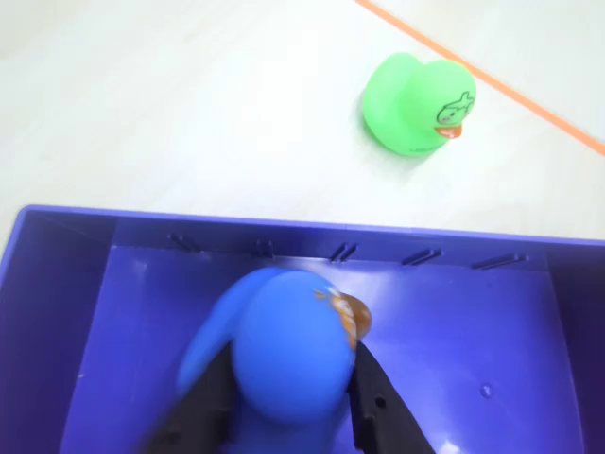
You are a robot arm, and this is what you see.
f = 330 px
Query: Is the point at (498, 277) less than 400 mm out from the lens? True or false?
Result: true
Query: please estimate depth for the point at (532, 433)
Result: 15.3 cm
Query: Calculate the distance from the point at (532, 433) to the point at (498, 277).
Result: 7.9 cm
